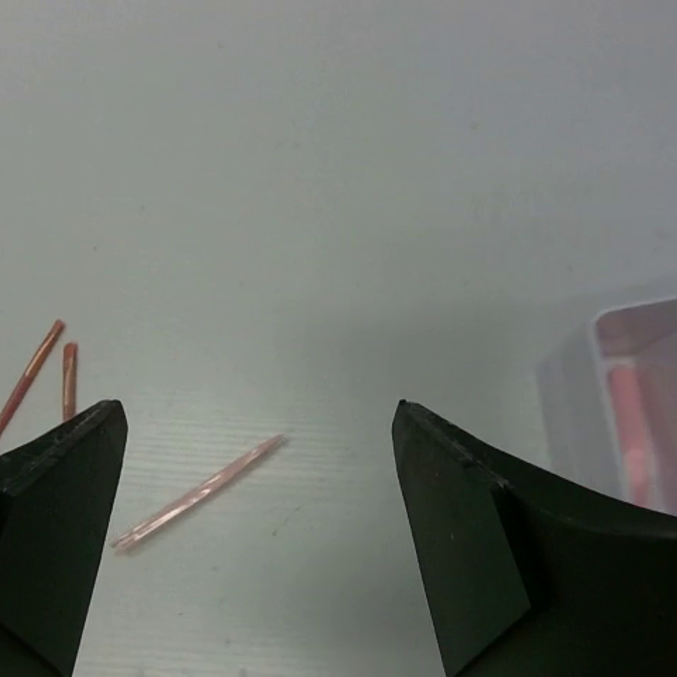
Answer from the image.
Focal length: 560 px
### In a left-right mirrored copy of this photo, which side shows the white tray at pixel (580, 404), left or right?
left

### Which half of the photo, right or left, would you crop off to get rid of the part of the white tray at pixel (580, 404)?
right

